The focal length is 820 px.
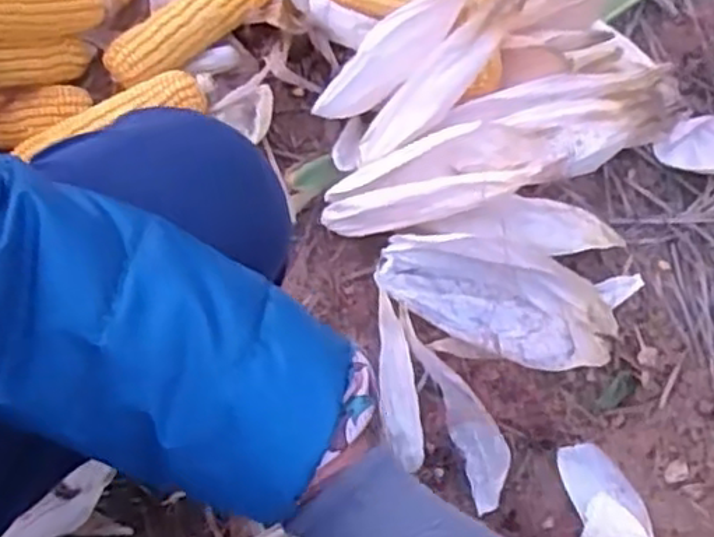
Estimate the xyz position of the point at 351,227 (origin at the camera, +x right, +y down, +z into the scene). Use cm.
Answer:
(-0.7, -3.8, 77.8)

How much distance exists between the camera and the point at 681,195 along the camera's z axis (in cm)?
82.9

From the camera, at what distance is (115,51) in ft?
2.655

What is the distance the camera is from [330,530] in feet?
1.067

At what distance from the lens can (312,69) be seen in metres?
0.852

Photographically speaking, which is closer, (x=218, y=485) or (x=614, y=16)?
(x=218, y=485)

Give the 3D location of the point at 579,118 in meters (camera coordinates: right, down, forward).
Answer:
(0.197, -0.134, 0.758)

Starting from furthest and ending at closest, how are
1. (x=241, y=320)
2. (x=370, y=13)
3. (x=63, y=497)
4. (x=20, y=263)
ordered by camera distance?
(x=370, y=13) > (x=63, y=497) > (x=241, y=320) > (x=20, y=263)

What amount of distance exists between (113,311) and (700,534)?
0.608m

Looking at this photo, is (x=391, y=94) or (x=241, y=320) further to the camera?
(x=391, y=94)

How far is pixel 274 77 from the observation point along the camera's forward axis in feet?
2.755

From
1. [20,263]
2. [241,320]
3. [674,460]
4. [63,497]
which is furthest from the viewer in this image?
[674,460]

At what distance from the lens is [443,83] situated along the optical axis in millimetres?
748

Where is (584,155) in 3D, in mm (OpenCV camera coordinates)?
(207, -102, 774)

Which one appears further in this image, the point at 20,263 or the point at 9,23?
the point at 9,23

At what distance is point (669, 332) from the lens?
2.505 ft

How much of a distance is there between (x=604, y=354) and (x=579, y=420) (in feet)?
0.208

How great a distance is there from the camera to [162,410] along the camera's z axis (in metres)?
0.299

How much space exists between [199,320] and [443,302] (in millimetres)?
479

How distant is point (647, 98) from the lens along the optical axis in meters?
0.757

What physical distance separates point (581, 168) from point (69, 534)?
566 millimetres

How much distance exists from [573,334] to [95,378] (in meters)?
0.551

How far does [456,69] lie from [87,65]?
379 millimetres
